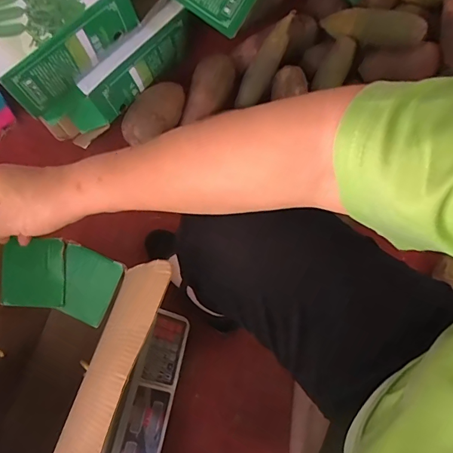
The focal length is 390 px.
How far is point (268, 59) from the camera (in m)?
0.79
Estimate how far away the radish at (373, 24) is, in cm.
74.2
